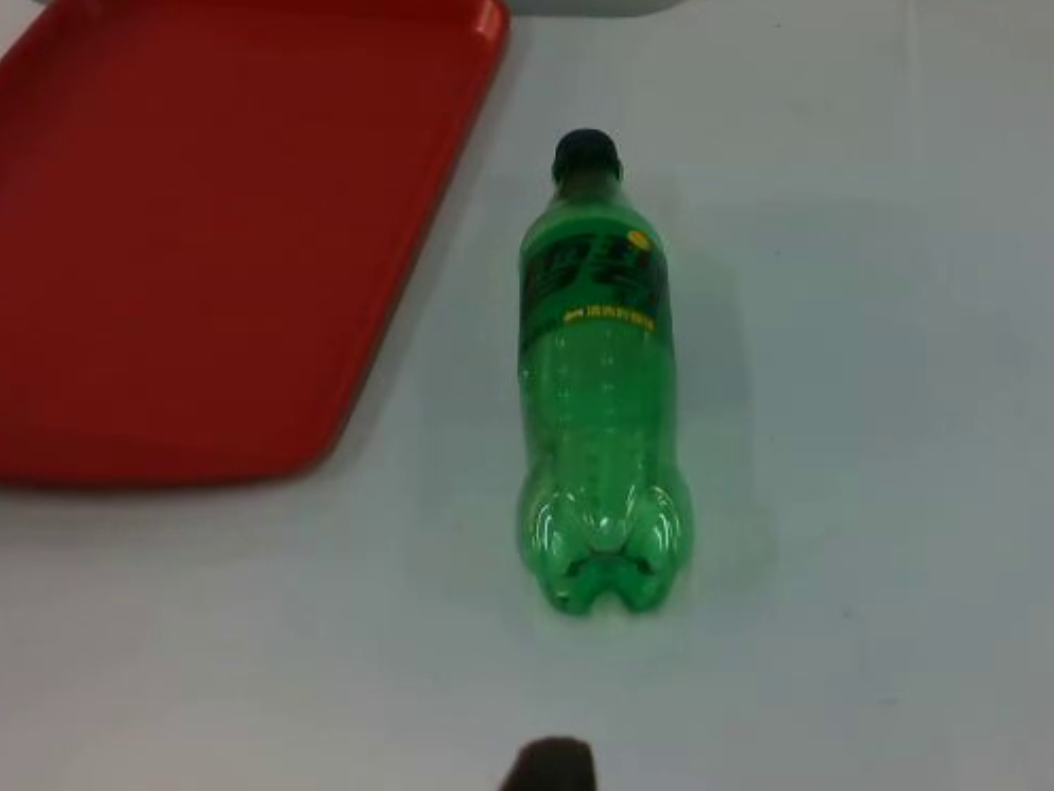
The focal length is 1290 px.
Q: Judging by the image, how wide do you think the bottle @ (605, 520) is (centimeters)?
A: Probably around 5.7 centimetres.
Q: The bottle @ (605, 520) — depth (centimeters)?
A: That's 43.7 centimetres.
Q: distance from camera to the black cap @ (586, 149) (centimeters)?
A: The camera is 57.3 centimetres from the black cap @ (586, 149).
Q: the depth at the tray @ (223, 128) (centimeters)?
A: Depth: 65.6 centimetres.
